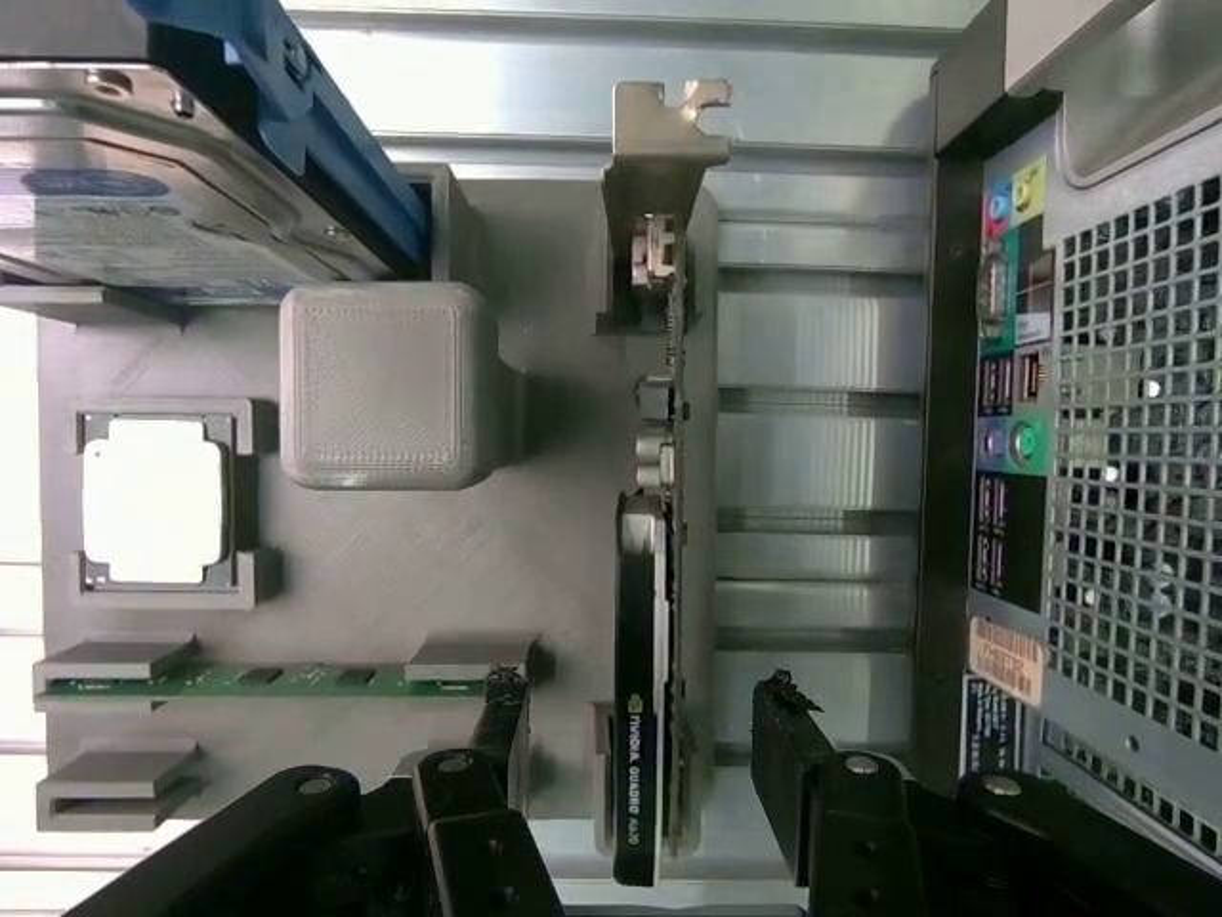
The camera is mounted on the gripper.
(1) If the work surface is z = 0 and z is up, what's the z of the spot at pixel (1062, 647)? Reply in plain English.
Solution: Its height is 6 cm.
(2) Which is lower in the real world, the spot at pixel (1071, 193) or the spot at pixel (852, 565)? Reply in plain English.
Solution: The spot at pixel (852, 565) is lower.
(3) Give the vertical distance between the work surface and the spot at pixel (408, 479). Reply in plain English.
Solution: Its height is 15 cm.
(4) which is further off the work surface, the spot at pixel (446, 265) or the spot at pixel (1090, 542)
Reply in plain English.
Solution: It's the spot at pixel (1090, 542).
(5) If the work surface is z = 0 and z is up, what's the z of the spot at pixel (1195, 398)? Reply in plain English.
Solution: Its height is 10 cm.
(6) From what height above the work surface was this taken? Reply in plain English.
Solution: The camera is at 25 cm.
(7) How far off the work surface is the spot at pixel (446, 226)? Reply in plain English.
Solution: It's 5 cm up.
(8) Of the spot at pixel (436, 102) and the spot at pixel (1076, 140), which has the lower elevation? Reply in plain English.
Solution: It's the spot at pixel (436, 102).
